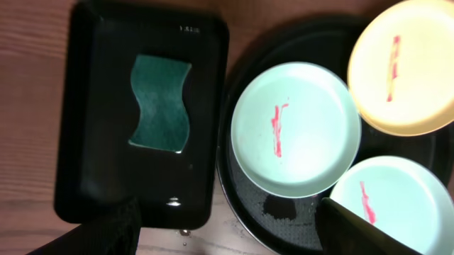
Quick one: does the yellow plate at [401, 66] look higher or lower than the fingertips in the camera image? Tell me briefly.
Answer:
The yellow plate at [401, 66] is higher in the camera image.
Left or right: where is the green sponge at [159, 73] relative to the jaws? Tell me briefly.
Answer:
Left.
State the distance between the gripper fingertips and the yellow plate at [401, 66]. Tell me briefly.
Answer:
Close to 36.3 cm.
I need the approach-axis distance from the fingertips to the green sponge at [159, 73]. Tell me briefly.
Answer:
About 21.5 cm along the axis.
